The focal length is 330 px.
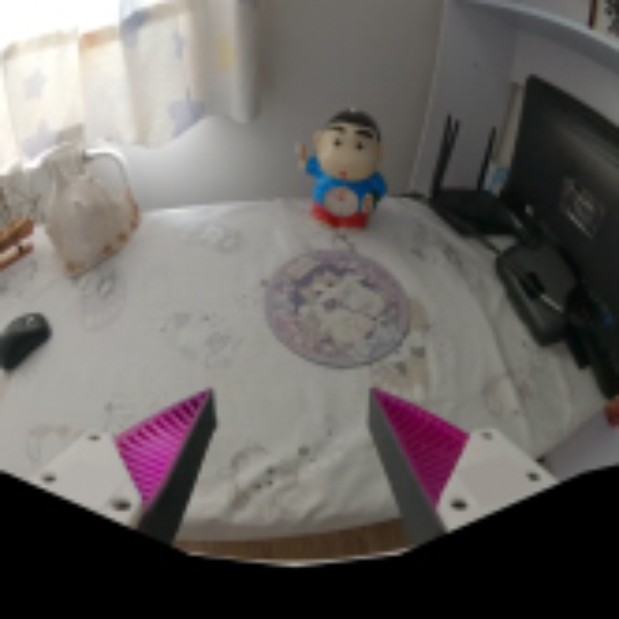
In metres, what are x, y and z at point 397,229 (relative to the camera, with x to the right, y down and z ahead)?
(0.180, -0.160, 0.635)

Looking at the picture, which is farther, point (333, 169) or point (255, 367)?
point (333, 169)

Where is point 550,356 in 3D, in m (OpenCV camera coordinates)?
(0.431, 0.098, 0.460)

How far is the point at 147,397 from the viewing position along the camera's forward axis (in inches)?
14.65

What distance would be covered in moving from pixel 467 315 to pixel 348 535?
2.584ft

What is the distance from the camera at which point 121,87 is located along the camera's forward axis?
493 millimetres

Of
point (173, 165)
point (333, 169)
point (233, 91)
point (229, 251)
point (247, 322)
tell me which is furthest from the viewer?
point (173, 165)

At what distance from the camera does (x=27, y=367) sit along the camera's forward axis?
13.79 inches

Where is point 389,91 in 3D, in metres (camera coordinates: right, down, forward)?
(0.220, -0.561, 0.696)

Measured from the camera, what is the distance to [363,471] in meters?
0.344

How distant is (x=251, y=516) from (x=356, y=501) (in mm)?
116

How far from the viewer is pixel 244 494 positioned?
0.315 meters

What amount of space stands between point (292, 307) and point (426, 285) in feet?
0.783

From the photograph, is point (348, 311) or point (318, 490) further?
point (348, 311)

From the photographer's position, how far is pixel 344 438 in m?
0.371

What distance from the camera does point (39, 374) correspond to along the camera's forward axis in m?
0.349

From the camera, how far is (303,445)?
361 millimetres

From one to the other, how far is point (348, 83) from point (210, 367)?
0.728m

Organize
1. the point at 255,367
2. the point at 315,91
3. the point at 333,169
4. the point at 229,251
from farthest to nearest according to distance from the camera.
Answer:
1. the point at 315,91
2. the point at 229,251
3. the point at 333,169
4. the point at 255,367

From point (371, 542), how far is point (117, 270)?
3.380 ft

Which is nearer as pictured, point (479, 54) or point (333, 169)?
point (333, 169)

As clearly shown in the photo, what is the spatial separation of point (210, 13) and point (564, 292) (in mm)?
917

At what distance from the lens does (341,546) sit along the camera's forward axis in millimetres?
806
